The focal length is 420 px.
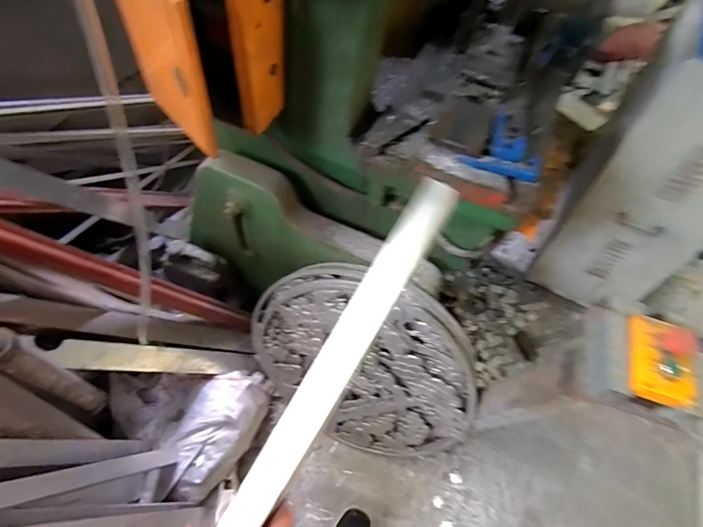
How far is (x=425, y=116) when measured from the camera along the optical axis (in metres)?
0.828

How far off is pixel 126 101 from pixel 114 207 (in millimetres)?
334

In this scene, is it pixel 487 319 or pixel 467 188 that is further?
pixel 487 319

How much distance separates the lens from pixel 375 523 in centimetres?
116.7

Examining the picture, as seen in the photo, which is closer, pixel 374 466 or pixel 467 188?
pixel 467 188

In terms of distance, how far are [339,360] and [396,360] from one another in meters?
0.635

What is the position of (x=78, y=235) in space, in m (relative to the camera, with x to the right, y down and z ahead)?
(-0.845, -0.085, 1.251)

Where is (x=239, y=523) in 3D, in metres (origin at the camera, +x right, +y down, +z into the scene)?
(-0.103, 0.238, 0.377)

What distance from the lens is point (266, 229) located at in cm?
106.8

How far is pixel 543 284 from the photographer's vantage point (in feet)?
4.713

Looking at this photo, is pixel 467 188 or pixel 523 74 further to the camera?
pixel 523 74

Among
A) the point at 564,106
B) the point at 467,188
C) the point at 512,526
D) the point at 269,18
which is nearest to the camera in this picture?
the point at 269,18

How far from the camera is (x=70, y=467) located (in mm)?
812

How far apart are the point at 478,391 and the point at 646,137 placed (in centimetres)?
75.6

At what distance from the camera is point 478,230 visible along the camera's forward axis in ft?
2.851

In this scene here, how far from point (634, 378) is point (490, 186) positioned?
1.187 feet

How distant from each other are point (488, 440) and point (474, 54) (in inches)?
42.46

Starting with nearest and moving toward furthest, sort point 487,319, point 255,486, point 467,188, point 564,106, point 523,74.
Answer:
point 255,486 → point 467,188 → point 523,74 → point 487,319 → point 564,106

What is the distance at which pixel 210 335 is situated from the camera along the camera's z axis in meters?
1.184

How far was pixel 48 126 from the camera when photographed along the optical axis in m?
1.032

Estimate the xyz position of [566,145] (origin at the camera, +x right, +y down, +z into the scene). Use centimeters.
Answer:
(51.9, -28.6, 103.1)

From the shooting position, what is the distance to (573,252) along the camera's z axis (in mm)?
1339

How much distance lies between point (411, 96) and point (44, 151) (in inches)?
38.74
